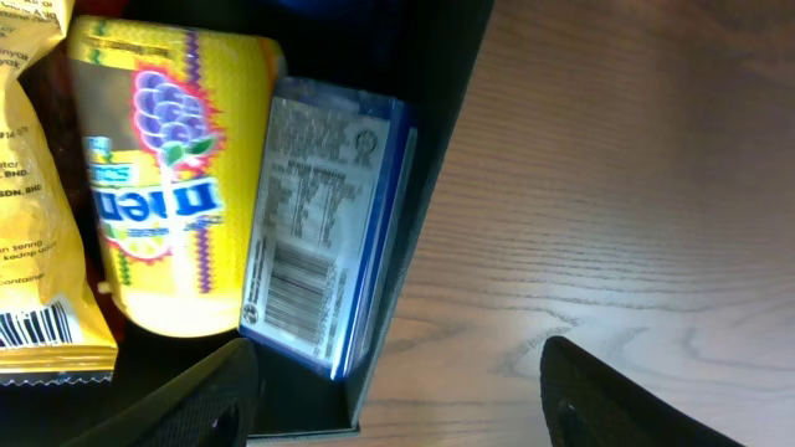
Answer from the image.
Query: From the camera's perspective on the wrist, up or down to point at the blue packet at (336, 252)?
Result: up
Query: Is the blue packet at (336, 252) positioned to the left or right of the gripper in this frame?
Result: left
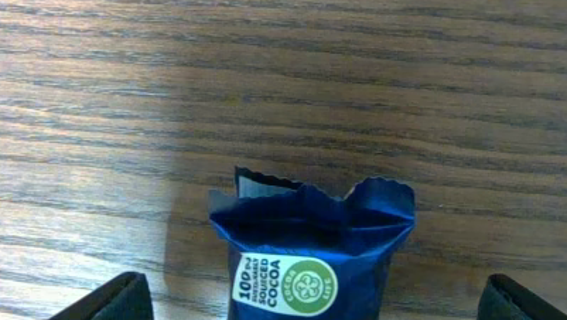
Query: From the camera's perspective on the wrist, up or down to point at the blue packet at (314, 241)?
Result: up
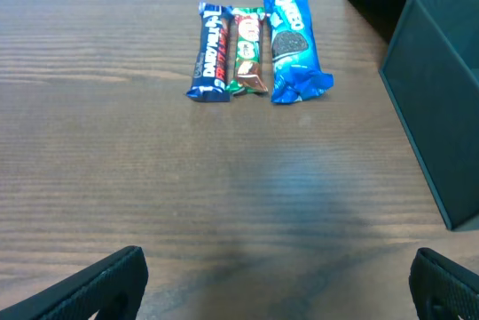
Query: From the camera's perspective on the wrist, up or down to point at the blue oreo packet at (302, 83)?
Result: up
